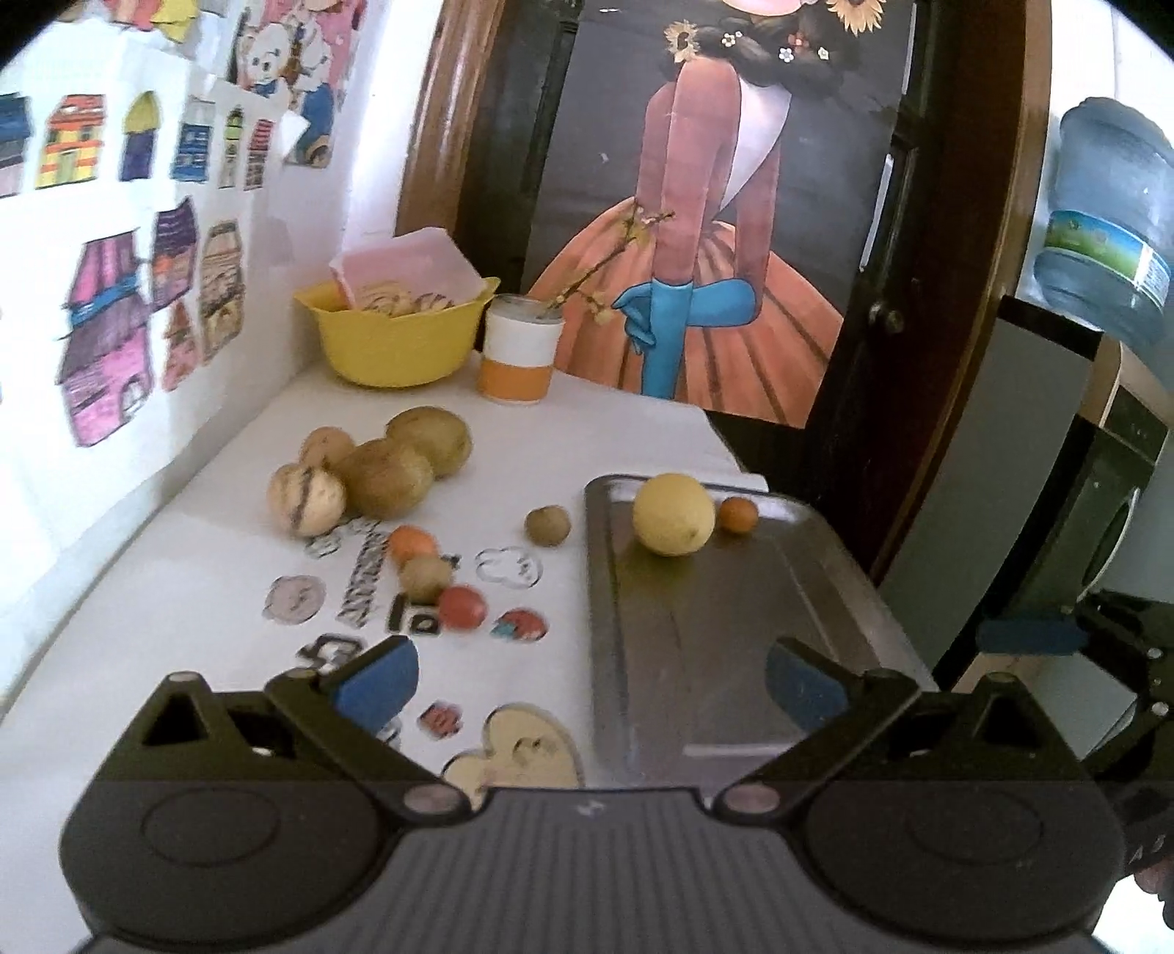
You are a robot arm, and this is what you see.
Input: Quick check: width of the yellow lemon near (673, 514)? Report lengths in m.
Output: about 0.056 m
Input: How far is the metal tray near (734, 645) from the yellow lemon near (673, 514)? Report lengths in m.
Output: about 0.094 m
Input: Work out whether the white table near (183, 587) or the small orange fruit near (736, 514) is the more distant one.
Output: the small orange fruit
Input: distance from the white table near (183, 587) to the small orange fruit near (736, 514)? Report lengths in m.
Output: about 0.381 m
